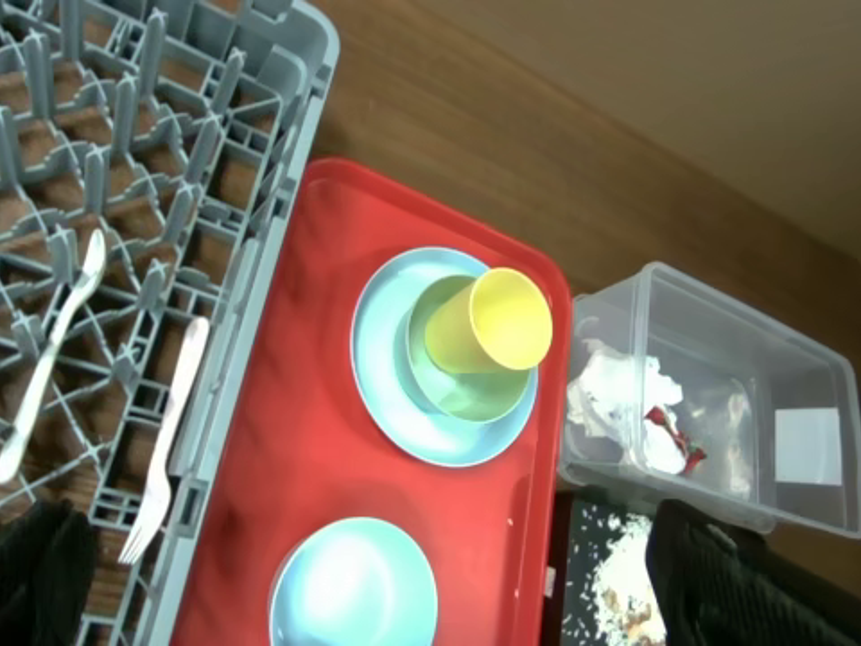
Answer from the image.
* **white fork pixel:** (169, 440)
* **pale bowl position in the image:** (451, 388)
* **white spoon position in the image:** (47, 359)
